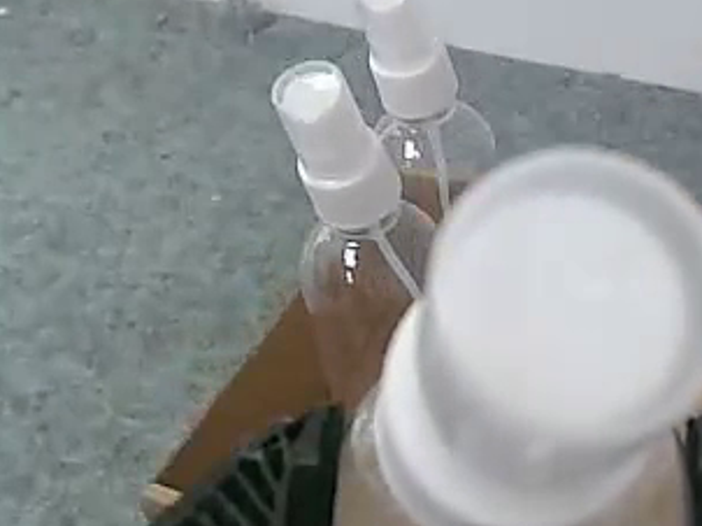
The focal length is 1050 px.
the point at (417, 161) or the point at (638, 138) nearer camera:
The point at (417, 161).
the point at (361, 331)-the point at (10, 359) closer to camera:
The point at (361, 331).
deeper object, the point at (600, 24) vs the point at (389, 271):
The point at (600, 24).
